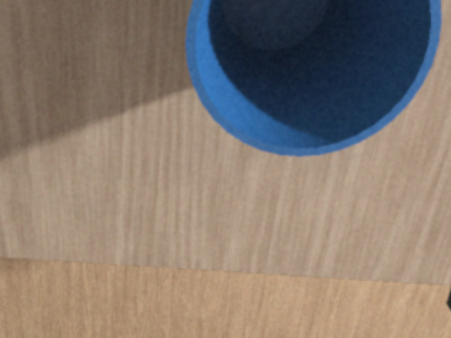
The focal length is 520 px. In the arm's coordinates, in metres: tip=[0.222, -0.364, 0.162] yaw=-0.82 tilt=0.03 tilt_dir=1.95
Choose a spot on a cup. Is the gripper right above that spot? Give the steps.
Cup: at (313, 30)
Going straight down, the gripper lands at: (189, 27)
Gap right in the image ≈ 0.055 m
Gap up in the image ≈ -0.001 m
Image right, in the arm's axes = (cos(yaw), sin(yaw)) = (cos(-0.82), sin(-0.82)) = (0.682, -0.731)
Image up, in the arm's axes = (-sin(yaw), cos(yaw)) = (0.731, 0.682)
Move = gap right × image right + gap up × image up = 0.055 × (0.682, -0.731) + (-0.001) × (0.731, 0.682) = (0.037, -0.041) m
Goal = tip + move = (0.222, -0.364) + (0.037, -0.041) = (0.259, -0.405) m
Length of the move = √(0.037² + (-0.041)²) = 0.055 m
Lined up (within 0.02 m)? 0.055 ≥ 0.02, so no
